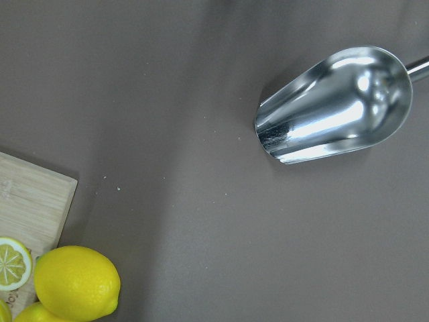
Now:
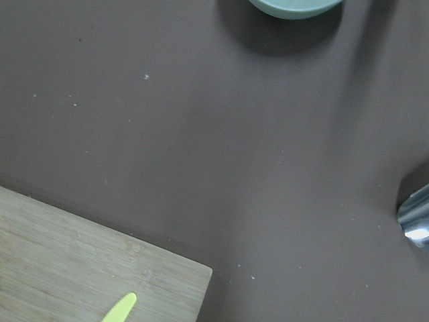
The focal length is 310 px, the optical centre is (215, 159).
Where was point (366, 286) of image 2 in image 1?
[226, 194]
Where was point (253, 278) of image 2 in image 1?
[118, 188]
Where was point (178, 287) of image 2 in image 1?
[39, 197]
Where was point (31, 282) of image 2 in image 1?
out of view
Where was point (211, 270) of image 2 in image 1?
[75, 180]
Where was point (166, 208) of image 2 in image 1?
[29, 119]
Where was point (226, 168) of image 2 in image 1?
[91, 78]
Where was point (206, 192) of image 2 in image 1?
[70, 104]
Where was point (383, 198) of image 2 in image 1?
[243, 111]
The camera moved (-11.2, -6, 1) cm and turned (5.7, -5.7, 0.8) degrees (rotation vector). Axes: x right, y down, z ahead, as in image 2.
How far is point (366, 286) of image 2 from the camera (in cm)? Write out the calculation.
Match in image 1: (226, 194)
Lens distortion: small
Without the rotation = (226, 194) rotated by (-5.7, 5.7, -0.8) degrees = (258, 226)
Disparity in x = 258 − 366 = -108 px
Pixels from centre = 258 − 215 = 43 px
Depth = (focal length × move right − pixels from centre × move ahead) / disparity = (310 × (-11.2) − 43 × 1) / (-108) = (-3472 − 43) / (-108) = -3515 / (-108) = 32.5 cm
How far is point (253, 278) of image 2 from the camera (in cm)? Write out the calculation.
Match in image 1: (118, 188)
Lens distortion: small
Without the rotation = (118, 188) rotated by (-5.7, 5.7, -0.8) degrees = (150, 220)
Disparity in x = 150 − 253 = -103 px
Pixels from centre = 150 − 215 = -65 px
Depth = (focal length × move right − pixels from centre × move ahead) / disparity = (310 × (-11.2) − (-65) × 1) / (-103) = (-3472 − (-65)) / (-103) = -3407 / (-103) = 33.1 cm
